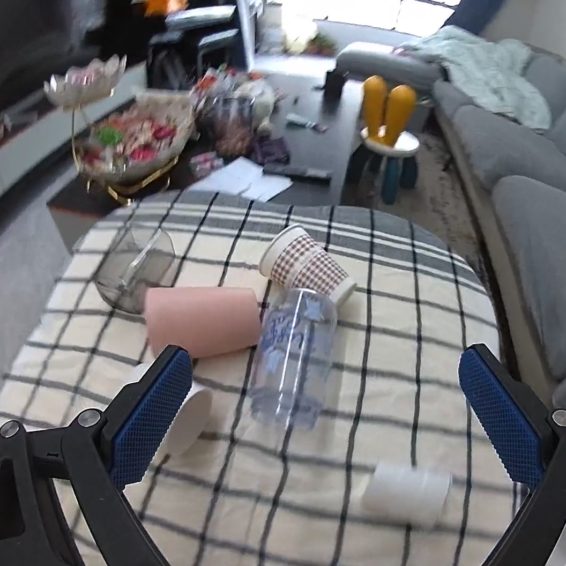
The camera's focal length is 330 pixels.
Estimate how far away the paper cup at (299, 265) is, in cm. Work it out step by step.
True size ≈ 9.9 cm
Endpoints: (271, 242), (343, 302)
Apparent size = √((343 − 271)² + (302 − 242)²) = 94 px
Depth = focal length × true size ÷ apparent size = 330 × 9.9 ÷ 94 = 34.8 cm
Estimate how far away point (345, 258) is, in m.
0.438
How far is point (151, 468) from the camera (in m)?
0.220
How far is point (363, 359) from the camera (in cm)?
33.6
